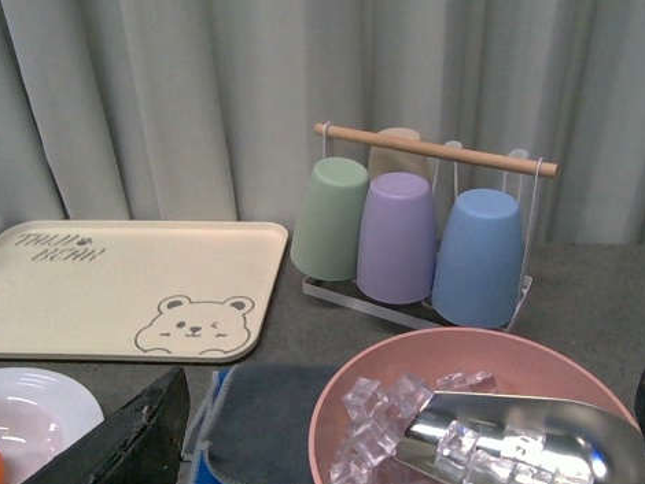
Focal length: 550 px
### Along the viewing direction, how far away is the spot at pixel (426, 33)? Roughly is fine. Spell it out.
Six hundred thirteen millimetres.

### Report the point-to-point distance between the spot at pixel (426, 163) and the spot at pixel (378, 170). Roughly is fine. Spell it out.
Fifty-four millimetres.

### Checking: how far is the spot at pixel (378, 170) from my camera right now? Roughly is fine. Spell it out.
Five hundred ninety-three millimetres.

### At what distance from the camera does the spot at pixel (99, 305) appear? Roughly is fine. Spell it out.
Six hundred twenty millimetres.

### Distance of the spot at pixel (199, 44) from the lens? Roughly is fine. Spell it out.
Six hundred twenty-nine millimetres.

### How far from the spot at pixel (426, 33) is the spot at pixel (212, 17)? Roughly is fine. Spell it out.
Two hundred forty-one millimetres.

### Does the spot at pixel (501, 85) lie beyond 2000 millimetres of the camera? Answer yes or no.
No.

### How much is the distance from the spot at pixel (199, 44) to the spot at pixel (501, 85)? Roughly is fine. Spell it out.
Three hundred fifty-eight millimetres.

